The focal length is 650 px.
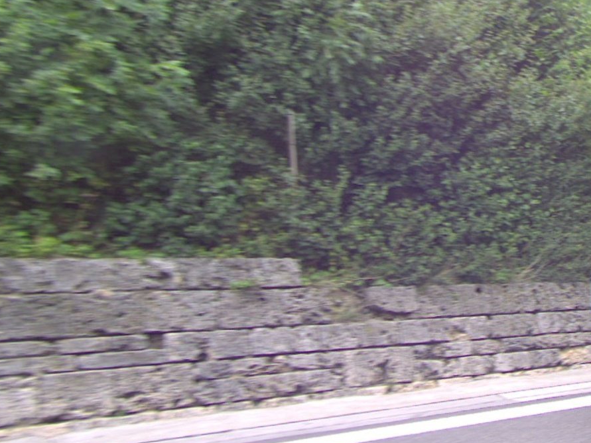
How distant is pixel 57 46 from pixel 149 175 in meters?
1.37

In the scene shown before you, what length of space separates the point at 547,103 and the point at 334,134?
3236mm

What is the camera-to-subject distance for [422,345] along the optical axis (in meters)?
7.02

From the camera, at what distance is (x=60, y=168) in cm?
667

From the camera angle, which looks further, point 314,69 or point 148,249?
point 314,69

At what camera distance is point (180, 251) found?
6.51 meters

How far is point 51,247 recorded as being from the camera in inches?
244

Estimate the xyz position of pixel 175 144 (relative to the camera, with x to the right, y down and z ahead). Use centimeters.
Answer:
(-112, -71, 673)

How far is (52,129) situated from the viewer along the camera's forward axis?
6.37m

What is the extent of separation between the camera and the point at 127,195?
6649 mm

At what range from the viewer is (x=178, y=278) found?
6.36m

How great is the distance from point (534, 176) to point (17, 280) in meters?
6.04

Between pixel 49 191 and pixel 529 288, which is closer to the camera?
pixel 529 288

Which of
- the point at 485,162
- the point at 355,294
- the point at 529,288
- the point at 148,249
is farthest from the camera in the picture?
the point at 485,162

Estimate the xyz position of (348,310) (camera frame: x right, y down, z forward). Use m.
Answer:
(0.56, 0.90, 6.85)

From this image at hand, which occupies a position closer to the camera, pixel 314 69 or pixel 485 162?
pixel 314 69

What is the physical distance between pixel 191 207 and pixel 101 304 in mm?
1187

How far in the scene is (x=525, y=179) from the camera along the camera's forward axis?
799 cm

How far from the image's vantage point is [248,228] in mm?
7151

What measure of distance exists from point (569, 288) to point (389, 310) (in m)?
2.80

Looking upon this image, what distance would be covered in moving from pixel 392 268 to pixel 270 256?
1508 millimetres

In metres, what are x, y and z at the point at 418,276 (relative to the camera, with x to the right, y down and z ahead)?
(1.41, 0.60, 7.41)

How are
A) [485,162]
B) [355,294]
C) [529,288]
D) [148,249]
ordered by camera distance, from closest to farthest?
1. [529,288]
2. [148,249]
3. [355,294]
4. [485,162]
